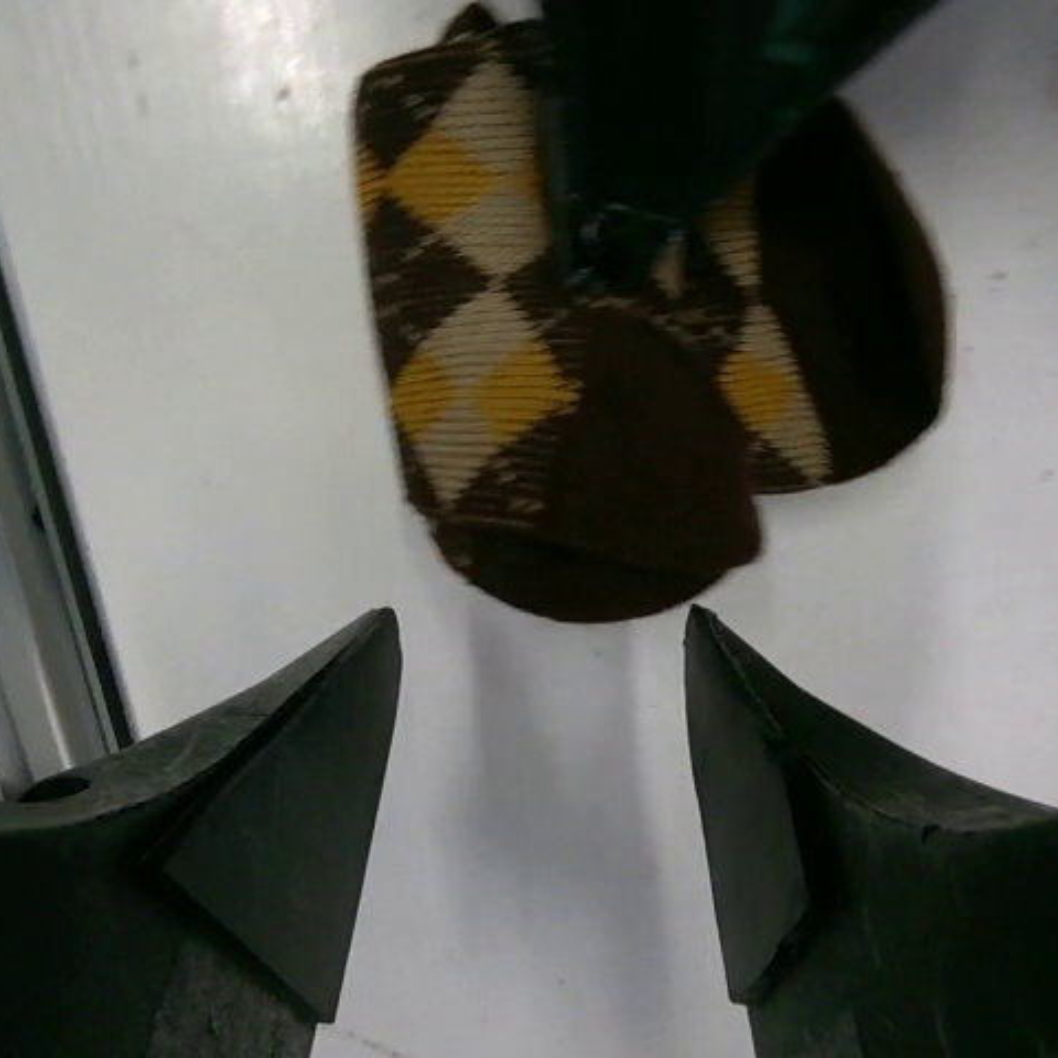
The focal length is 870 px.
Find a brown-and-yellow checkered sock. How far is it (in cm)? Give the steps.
Position in the image: (574, 446)
Endpoints: (373, 70), (656, 608)
Apparent span = sqrt((656 - 373)**2 + (608 - 70)**2) = 608 px
Actual span ~ 10.1 cm
Distance = focal length * actual span / apparent span = 870 * 10.1 / 608 = 14.5 cm
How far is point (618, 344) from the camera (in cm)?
14.5
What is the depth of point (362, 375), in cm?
18.4
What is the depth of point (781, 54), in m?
0.12
